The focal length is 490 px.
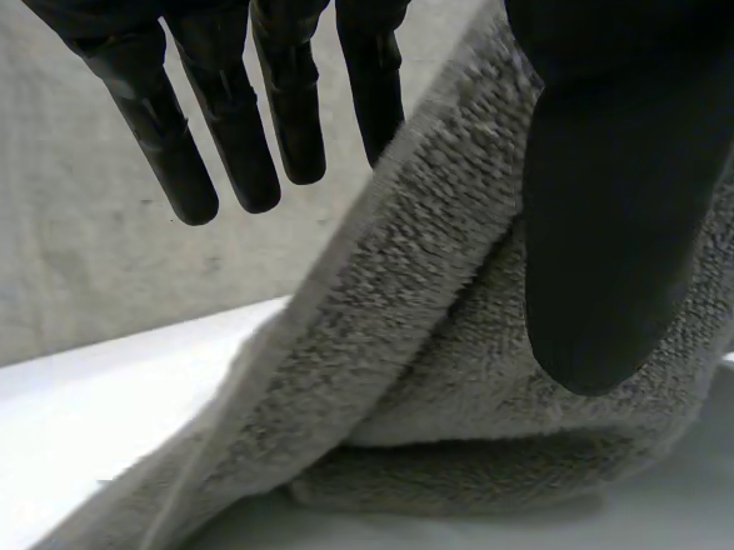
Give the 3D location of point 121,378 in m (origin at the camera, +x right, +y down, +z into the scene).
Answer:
(-0.233, 0.098, 0.465)

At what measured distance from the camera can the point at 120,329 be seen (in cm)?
62.4

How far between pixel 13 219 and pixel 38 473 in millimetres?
352

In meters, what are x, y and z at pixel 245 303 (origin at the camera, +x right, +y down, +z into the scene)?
(-0.181, 0.042, 0.735)

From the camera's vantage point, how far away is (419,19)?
820 mm

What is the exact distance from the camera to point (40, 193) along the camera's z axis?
0.565m

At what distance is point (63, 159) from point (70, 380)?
0.270 meters

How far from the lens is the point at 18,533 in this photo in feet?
0.852

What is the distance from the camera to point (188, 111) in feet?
2.204

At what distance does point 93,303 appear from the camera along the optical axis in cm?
60.4

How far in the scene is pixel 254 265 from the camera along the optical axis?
744 mm

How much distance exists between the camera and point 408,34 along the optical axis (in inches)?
32.14

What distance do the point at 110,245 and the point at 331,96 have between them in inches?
16.73

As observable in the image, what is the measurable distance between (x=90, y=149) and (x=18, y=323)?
21.9 centimetres

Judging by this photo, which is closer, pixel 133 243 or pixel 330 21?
pixel 133 243

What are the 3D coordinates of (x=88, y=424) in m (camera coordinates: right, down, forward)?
(-0.214, 0.115, 0.375)

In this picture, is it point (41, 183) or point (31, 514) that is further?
point (41, 183)

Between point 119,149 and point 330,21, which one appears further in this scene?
point 330,21

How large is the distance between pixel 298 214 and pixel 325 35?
0.299 metres

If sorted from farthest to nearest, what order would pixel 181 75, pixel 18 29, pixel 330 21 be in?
pixel 330 21 → pixel 181 75 → pixel 18 29

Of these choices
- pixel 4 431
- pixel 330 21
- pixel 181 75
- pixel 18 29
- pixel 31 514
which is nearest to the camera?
pixel 31 514

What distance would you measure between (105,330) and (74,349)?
1.57 inches

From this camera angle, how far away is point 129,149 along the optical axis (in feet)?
2.049
